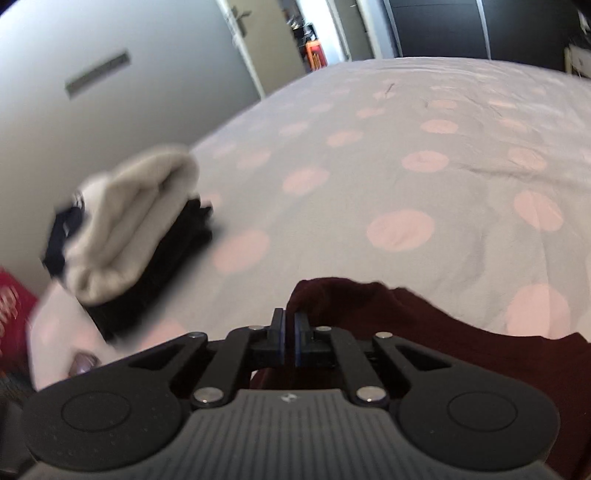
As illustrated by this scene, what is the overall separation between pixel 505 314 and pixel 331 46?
3653 millimetres

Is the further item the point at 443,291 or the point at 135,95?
the point at 135,95

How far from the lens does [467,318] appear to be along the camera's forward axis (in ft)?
0.620

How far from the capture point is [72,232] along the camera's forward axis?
0.251 metres

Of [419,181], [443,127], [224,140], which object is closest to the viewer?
[419,181]

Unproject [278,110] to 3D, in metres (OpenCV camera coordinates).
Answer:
(-0.042, -0.438, 0.802)

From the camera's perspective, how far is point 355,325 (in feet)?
0.601

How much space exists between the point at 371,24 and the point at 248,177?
6.846ft

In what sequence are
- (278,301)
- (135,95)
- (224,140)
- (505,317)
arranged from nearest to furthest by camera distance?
(505,317)
(278,301)
(224,140)
(135,95)

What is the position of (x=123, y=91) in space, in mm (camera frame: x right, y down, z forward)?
(-938, -878, 1145)

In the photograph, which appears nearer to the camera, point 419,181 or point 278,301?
point 278,301

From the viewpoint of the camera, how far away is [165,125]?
1.406 meters

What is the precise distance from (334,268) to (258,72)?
1975mm

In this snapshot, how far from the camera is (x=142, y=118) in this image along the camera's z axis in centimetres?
128.9

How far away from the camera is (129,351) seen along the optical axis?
28.2 centimetres

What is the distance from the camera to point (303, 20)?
110.11 inches

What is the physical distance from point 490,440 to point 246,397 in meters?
0.056

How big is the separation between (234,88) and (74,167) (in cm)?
118.8

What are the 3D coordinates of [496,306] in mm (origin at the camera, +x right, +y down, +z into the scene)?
(175, 49, 184)

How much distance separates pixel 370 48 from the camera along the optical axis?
119.46 inches

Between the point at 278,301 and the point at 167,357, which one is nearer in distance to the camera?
the point at 167,357

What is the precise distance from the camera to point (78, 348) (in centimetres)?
32.1

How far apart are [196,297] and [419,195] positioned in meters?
0.295
